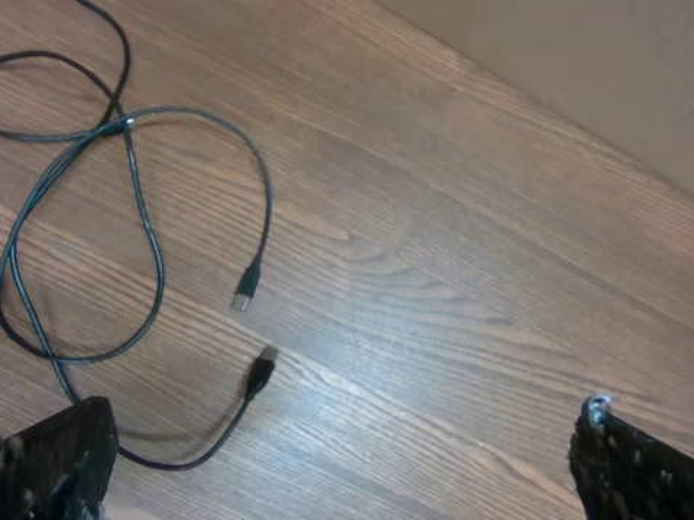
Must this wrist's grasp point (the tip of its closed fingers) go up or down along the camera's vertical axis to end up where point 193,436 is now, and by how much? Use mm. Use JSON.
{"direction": "down", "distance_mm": 111}

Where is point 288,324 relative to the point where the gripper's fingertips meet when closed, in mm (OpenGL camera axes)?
(-52, -23, -325)

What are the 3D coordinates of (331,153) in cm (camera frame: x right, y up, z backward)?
(-1.5, 10.6, -46.8)

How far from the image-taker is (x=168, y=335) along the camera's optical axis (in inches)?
15.57

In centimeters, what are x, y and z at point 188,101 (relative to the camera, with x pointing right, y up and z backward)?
(-15.0, 15.0, -44.5)

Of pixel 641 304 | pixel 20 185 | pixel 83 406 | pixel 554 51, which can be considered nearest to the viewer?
pixel 83 406

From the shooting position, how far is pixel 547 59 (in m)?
0.491

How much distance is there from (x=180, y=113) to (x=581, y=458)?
441 millimetres

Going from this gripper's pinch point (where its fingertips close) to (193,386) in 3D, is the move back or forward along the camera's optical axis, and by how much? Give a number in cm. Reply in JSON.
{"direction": "forward", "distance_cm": 29.6}

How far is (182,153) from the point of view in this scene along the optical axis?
0.433 m

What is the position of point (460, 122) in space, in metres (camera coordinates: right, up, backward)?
(0.124, 0.150, -0.511)

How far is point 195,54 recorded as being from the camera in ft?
1.502

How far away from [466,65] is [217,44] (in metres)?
0.271

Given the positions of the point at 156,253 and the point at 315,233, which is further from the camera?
the point at 315,233

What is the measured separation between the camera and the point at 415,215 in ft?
1.551

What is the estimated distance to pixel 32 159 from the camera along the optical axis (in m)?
0.401

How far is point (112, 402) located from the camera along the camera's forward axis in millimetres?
375

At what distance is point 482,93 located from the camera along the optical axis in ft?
1.726

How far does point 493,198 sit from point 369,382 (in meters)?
0.234

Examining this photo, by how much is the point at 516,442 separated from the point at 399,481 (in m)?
0.122

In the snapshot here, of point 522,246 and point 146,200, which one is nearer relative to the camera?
point 146,200

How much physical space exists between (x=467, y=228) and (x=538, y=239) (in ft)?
0.272

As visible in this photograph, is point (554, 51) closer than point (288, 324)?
No

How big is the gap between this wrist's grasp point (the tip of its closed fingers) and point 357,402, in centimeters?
33.7

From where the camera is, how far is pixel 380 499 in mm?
406

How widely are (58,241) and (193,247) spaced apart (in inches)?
4.25

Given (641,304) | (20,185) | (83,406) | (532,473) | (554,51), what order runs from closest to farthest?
(83,406), (20,185), (532,473), (554,51), (641,304)
